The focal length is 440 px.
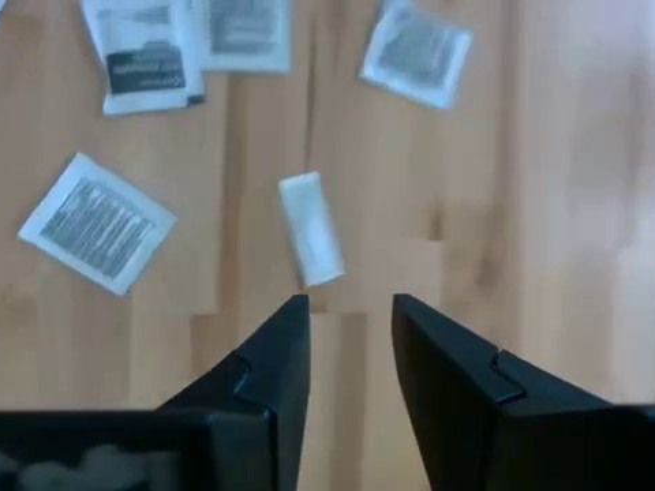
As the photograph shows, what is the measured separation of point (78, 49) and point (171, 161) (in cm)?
6.8

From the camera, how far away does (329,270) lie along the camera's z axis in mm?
252

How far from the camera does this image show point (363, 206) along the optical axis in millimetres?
255

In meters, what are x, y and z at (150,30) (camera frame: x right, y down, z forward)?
(-0.088, -0.107, 0.218)

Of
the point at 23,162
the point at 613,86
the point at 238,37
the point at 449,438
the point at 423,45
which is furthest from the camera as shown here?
the point at 613,86

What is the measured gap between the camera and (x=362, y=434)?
26.3 cm

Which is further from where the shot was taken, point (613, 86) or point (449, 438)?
point (613, 86)

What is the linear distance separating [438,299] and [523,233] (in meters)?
0.071

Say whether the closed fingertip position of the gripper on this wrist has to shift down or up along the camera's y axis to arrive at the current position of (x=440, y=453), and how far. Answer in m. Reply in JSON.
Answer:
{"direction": "down", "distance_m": 0.020}

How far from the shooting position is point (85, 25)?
21.1 centimetres

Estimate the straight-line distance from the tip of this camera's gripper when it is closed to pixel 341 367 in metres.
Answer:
0.157

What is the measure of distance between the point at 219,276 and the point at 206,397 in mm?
181

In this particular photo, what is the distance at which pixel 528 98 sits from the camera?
27.9 cm

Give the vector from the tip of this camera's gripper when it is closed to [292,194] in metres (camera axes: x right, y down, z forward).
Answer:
(-0.028, -0.046, 0.134)

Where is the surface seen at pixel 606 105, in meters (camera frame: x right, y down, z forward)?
(0.185, -0.093, 0.294)

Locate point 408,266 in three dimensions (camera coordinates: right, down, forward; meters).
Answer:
(0.048, 0.012, 0.265)

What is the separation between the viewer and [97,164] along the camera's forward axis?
21.7 cm

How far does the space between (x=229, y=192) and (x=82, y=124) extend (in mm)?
78

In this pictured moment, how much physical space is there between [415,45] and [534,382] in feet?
0.767

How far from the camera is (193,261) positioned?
0.232m

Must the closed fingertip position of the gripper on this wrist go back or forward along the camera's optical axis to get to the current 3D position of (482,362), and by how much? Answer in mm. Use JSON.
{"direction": "back", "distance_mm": 36}

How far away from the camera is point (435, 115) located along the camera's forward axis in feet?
0.863

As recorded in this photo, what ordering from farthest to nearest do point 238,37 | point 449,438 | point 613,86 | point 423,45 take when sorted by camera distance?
point 613,86
point 423,45
point 238,37
point 449,438

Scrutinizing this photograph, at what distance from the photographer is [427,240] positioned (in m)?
0.267

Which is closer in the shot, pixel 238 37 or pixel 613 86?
pixel 238 37

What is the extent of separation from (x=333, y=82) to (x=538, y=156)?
0.459 feet
